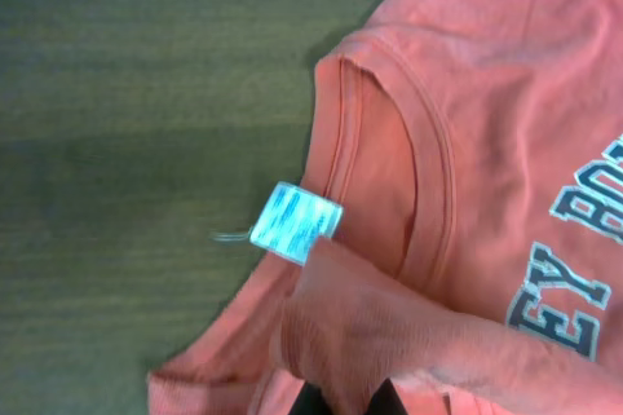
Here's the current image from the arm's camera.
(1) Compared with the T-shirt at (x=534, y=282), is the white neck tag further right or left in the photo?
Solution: left
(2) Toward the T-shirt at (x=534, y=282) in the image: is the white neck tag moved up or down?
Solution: down
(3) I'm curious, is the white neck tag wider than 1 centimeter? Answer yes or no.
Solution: yes
